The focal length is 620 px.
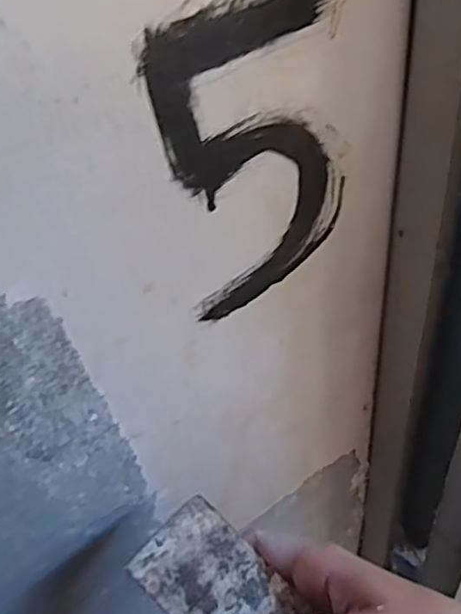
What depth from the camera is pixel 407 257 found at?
338 millimetres

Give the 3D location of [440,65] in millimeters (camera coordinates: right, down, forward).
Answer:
(89, -102, 255)

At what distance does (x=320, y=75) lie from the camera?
0.248m

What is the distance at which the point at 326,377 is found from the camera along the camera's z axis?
0.393 m

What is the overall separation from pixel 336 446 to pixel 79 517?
216 millimetres

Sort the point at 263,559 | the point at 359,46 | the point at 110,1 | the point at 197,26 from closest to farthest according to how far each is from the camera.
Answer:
1. the point at 110,1
2. the point at 197,26
3. the point at 359,46
4. the point at 263,559

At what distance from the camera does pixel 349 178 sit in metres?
0.295

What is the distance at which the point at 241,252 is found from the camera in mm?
278

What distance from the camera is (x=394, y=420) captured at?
1.467 feet

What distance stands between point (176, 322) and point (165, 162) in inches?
3.08

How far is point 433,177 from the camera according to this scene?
0.290 meters

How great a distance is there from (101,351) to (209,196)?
0.076 meters

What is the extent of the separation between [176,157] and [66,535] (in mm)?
198

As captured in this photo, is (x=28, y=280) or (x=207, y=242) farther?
(x=207, y=242)

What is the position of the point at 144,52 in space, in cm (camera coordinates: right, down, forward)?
(-2.6, -8.0, 20.0)

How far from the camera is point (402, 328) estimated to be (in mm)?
377

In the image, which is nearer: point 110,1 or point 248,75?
point 110,1

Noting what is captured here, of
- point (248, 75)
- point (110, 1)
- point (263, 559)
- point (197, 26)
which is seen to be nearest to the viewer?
point (110, 1)

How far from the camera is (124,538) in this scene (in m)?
0.355

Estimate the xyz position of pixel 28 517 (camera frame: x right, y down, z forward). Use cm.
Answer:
(-9.0, 9.5, 29.5)

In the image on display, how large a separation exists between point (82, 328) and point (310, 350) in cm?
15.5

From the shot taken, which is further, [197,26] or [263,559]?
[263,559]

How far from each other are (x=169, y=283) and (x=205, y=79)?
0.274 ft
